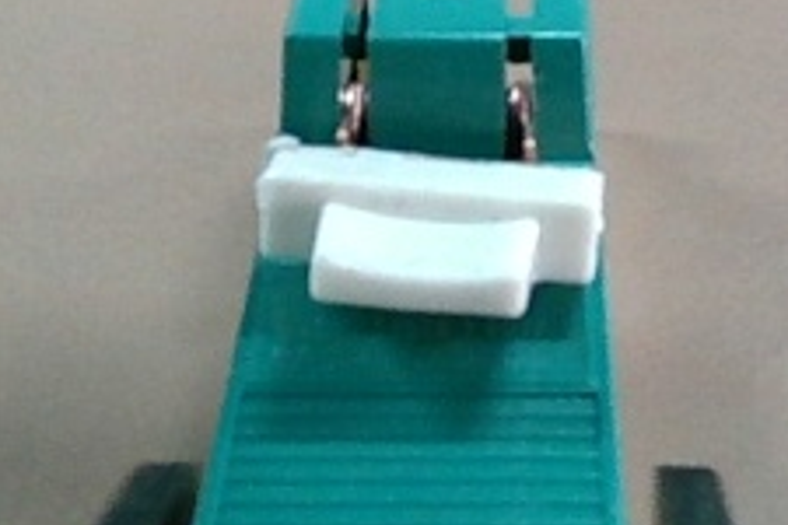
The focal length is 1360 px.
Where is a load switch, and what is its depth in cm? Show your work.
Location: (415, 425)
Edges: (229, 371), (614, 371)
Size in pixels = 614 - 229 = 385 px
True size ≈ 4.2 cm
Depth = focal length * true size / size in pixels = 1360 * 4.2 / 385 = 14.8 cm
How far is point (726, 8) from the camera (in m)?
0.28
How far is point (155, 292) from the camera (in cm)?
20.6
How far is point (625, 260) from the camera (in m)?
0.21
